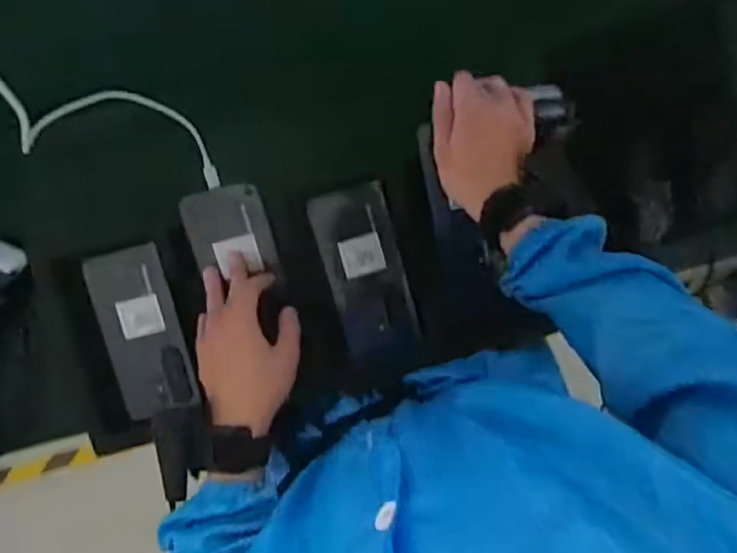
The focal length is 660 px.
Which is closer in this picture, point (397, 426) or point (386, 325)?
point (397, 426)

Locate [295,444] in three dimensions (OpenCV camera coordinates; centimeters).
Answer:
(-7.1, 16.2, 63.5)

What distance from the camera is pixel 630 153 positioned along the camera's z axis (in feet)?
2.433

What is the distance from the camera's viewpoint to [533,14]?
2.613 ft

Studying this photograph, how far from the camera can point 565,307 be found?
1.566ft

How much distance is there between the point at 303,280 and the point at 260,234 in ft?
0.212

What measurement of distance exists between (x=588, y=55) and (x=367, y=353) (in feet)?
1.458

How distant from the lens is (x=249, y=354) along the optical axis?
1.751 feet

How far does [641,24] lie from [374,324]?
452 mm

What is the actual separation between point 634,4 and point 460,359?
44.5 centimetres

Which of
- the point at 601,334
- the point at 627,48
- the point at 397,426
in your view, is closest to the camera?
the point at 601,334

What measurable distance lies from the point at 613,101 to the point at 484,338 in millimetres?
335

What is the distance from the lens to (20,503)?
1965 mm

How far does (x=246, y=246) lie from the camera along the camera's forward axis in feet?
2.057

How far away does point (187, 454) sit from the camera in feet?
1.737

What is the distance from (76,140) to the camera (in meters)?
0.595

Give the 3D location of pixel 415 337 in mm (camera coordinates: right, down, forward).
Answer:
(47, 61, 652)

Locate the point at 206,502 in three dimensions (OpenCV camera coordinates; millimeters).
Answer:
(-121, 168, 488)

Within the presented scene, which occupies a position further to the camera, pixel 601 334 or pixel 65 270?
pixel 65 270

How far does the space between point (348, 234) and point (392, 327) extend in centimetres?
10.2

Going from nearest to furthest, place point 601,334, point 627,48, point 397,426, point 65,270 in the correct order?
point 601,334 → point 397,426 → point 65,270 → point 627,48

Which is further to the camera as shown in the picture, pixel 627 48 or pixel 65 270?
pixel 627 48

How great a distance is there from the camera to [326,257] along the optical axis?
64.6 centimetres
